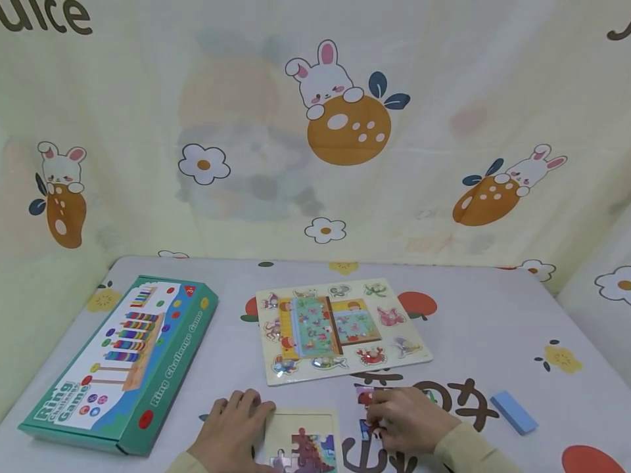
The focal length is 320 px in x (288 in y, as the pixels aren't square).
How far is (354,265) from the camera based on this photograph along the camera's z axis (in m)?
0.794

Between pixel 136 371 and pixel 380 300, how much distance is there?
47.4 centimetres

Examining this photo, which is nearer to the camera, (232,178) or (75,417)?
(75,417)

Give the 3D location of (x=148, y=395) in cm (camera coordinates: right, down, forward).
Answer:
(-24.3, 25.6, 45.4)

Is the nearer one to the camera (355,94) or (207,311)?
(355,94)

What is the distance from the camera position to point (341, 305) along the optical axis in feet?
2.246

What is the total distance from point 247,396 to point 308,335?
0.174 metres

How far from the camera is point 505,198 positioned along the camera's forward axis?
0.675m

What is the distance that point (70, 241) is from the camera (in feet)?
1.833

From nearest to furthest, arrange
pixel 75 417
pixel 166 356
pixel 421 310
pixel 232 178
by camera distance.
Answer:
1. pixel 75 417
2. pixel 166 356
3. pixel 232 178
4. pixel 421 310

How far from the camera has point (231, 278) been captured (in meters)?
0.720

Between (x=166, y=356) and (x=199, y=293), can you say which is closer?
(x=166, y=356)

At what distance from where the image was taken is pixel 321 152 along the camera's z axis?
1.841 feet

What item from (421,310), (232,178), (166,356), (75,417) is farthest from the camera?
(421,310)

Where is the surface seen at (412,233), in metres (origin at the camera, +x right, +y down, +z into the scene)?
(0.213, -0.007, 0.726)

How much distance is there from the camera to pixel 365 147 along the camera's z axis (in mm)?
553

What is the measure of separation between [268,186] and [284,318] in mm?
288

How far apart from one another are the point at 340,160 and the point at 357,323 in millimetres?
352

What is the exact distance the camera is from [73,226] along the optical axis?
1.933ft

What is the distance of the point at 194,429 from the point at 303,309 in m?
0.288

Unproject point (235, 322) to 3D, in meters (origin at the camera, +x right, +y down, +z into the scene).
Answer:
(-0.157, 0.187, 0.623)

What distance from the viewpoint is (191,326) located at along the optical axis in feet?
1.867

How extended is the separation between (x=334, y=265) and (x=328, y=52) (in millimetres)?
497
